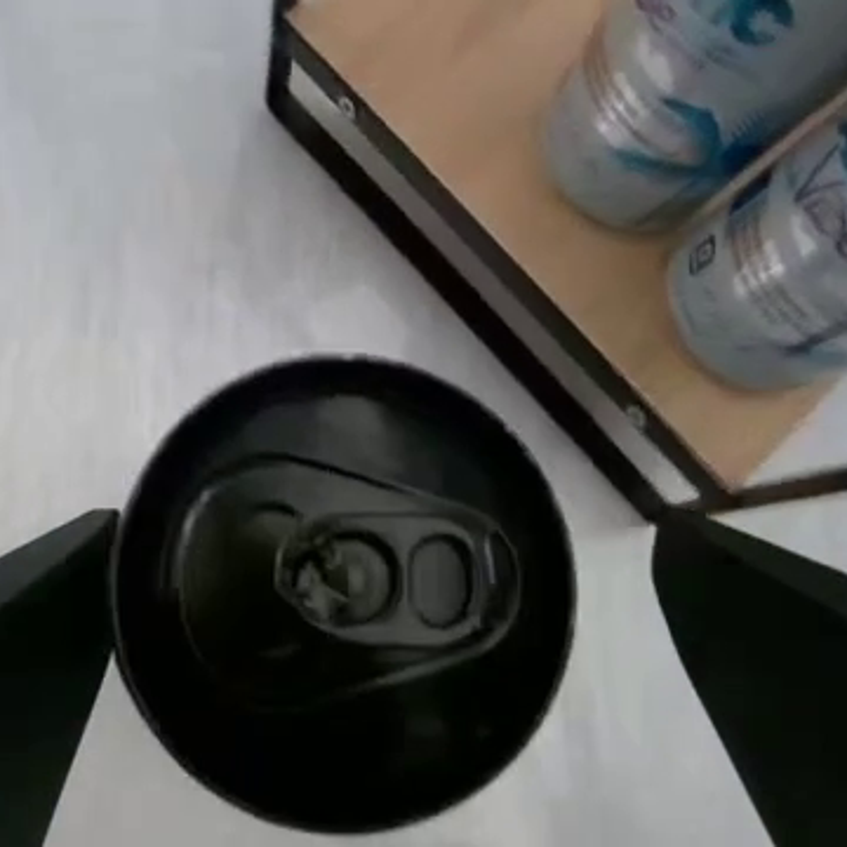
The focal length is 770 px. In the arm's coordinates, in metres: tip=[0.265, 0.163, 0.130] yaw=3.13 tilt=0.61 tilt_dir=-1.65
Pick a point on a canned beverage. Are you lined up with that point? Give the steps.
Canned beverage: pixel (342, 587)
Where the gripper would land if it went straight down: (402, 555)
Error right in the image ≈ -0.011 m
Error up in the image ≈ -0.005 m
Image right, in the arm's axes = (cos(yaw), sin(yaw)) = (cos(3.13), sin(3.13)) = (-1.000, 0.012)
Image up, in the arm's axes = (-sin(yaw), cos(yaw)) = (-0.012, -1.000)
Move = error right × image right + error up × image up = -0.011 × (-1.000, 0.012) + (-0.005) × (-0.012, -1.000) = (0.011, 0.005) m
New position = tip + move = (0.265, 0.163) + (0.011, 0.005) = (0.276, 0.168) m
Length of the move = √(0.011² + 0.005²) = 0.012 m
Lined up (within 0.02 m)? 0.012 < 0.02, so yes
